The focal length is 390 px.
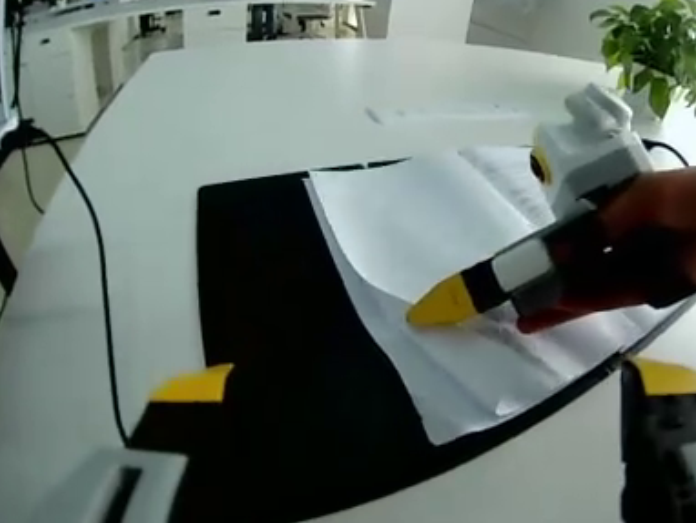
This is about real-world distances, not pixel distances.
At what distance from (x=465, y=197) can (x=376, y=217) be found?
96mm

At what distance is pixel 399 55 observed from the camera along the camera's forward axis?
2.757 feet

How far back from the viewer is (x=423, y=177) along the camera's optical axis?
39.7cm

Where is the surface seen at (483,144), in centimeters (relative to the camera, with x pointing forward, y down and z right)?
(48.1, -15.7, 18.3)

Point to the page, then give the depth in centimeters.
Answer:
(410, 212), 35.4 centimeters

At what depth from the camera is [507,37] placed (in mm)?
2814

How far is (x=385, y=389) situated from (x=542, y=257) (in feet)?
0.400

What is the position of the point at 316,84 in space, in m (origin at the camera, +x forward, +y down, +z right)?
(0.630, -0.307, -0.066)

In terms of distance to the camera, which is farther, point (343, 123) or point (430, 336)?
point (343, 123)

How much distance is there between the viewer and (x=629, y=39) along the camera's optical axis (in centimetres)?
60.4

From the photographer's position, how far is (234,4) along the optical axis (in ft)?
5.986

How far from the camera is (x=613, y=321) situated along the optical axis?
0.245 metres

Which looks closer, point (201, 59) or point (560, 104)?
point (560, 104)

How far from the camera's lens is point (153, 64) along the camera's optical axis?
741 mm

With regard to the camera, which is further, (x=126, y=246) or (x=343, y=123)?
(x=343, y=123)

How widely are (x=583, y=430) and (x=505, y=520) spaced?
0.260 ft

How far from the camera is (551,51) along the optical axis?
2.463 meters

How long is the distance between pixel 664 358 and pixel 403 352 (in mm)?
208
